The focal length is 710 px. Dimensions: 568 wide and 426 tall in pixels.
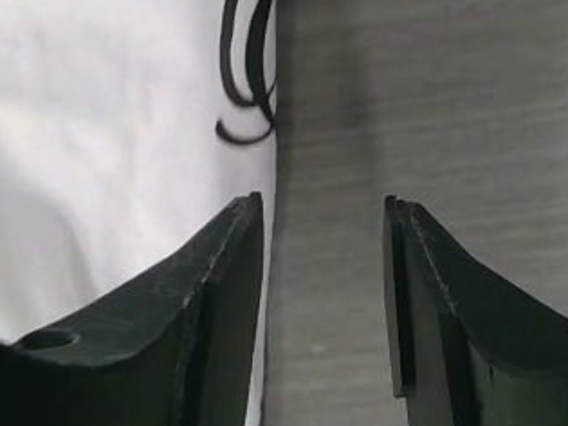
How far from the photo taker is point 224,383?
10.3 centimetres

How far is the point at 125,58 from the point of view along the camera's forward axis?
6.96 inches

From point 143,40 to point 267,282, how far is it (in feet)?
0.24

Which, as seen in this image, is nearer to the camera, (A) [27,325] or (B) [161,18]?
(B) [161,18]

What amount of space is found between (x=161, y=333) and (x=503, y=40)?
12.5 centimetres

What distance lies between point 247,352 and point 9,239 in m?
0.10

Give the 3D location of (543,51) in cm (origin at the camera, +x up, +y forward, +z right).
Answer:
(4.0, 16.8, 6.5)

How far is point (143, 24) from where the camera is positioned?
6.84 inches

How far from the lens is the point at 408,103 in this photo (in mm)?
177

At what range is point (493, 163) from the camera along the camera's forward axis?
179mm

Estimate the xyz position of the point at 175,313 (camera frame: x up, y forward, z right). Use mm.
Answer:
(-12, 87, -13)

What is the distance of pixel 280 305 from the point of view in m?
0.20

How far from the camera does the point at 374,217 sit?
0.619 ft

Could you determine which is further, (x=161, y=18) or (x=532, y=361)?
(x=161, y=18)

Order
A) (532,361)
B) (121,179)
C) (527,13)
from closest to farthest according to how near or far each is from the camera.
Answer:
(532,361) < (527,13) < (121,179)

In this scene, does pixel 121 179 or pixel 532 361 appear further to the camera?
pixel 121 179

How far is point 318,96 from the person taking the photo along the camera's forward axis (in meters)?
0.18

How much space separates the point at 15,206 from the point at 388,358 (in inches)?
4.29

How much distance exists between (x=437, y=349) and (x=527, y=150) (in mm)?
108

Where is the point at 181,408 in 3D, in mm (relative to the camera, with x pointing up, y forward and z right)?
(-20, 78, -11)

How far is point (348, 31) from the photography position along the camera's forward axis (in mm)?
173

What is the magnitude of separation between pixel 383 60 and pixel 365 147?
0.02 metres

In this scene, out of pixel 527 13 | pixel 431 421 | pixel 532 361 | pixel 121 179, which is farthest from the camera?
pixel 121 179
